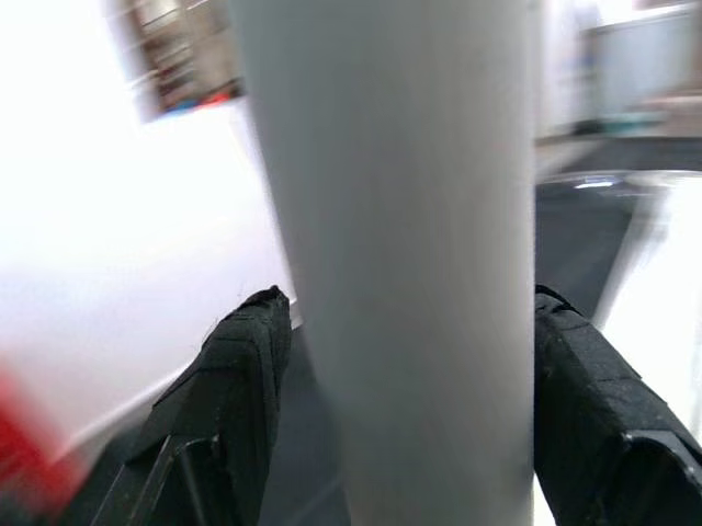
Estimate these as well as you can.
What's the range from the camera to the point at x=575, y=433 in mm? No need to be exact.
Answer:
about 67mm
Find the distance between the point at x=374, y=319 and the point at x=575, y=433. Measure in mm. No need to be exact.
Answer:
about 36mm
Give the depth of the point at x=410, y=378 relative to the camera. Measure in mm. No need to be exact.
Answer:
about 62mm
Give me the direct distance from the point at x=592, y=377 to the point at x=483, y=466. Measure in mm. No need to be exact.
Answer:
about 21mm
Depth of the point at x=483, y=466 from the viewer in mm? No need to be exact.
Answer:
about 68mm
